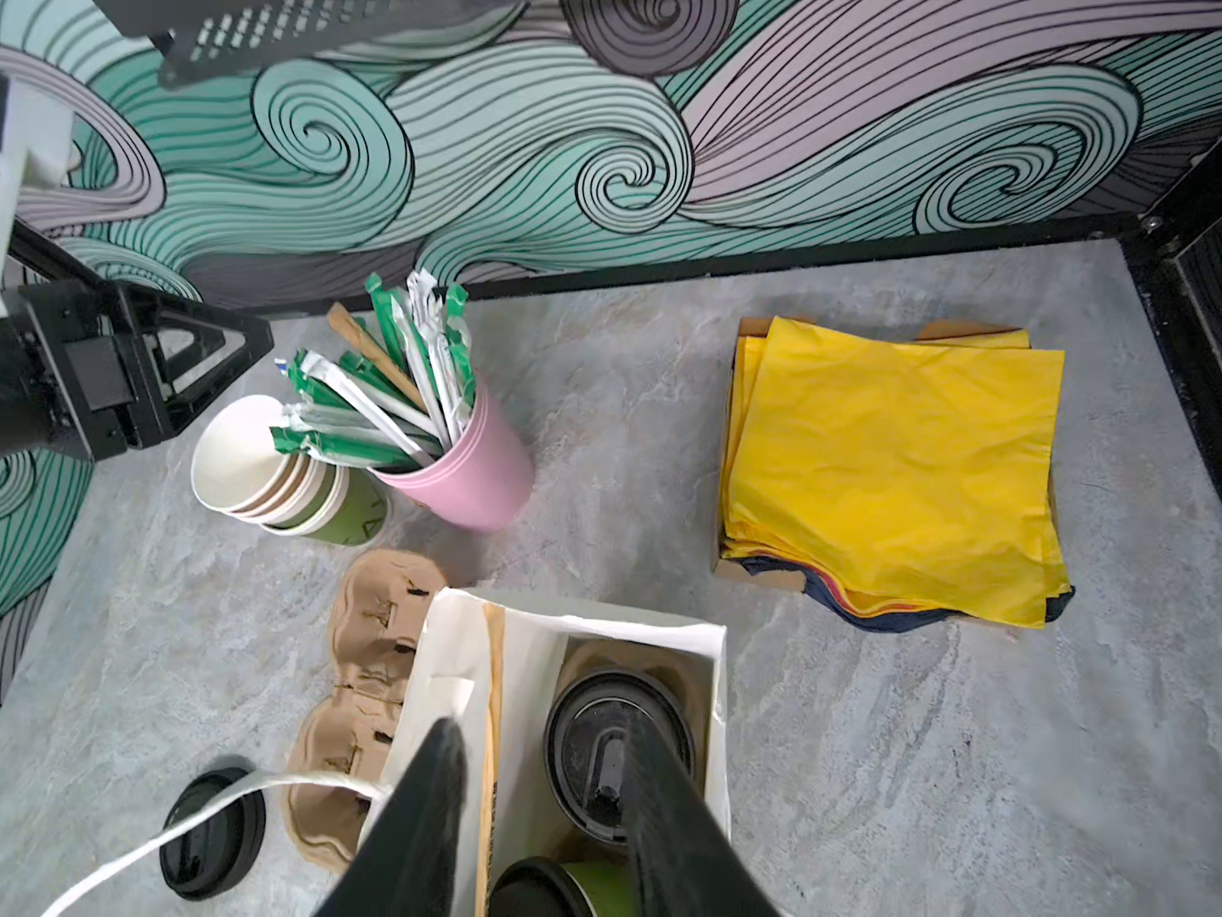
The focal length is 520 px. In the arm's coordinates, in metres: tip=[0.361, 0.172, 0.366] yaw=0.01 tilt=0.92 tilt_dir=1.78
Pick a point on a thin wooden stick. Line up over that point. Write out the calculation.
Thin wooden stick: pixel (491, 716)
Going straight down, the gripper lands at: (643, 710)
Gap right in the picture ≈ -0.068 m
Gap up in the picture ≈ 0.000 m
Picture right, in the arm's axes = (cos(yaw), sin(yaw)) = (cos(0.01), sin(0.01)) = (1.000, 0.010)
Picture up, in the arm's axes = (-sin(yaw), cos(yaw)) = (-0.010, 1.000)
Move = gap right · picture right + gap up · picture up = -0.068 · (1.000, 0.010) + 0.000 · (-0.010, 1.000) = (-0.068, -0.001) m
Target = tip + move = (0.361, 0.172) + (-0.068, -0.001) = (0.293, 0.171) m
Distance to move = √((-0.068)² + (-0.001)²) = 0.068 m
Lined up already (within 0.02 m)? 0.068 ≥ 0.02, so no
